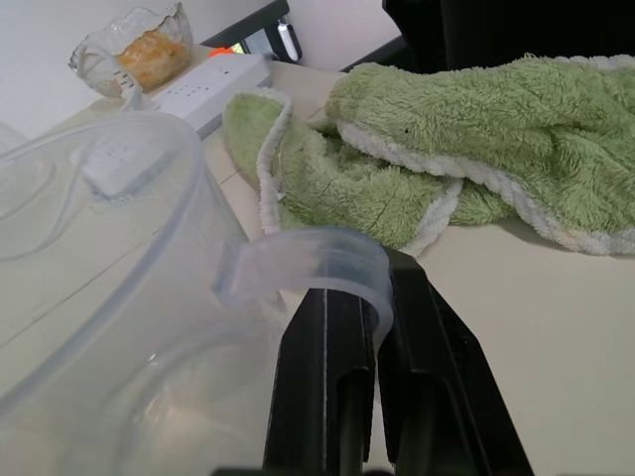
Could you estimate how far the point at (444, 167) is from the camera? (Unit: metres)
0.164
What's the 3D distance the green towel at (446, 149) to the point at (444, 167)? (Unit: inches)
0.3
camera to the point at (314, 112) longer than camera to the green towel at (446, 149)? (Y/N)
Y
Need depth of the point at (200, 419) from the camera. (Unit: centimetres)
14.3
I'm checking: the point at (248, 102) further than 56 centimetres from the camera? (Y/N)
N
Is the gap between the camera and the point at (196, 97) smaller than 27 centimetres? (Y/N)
N
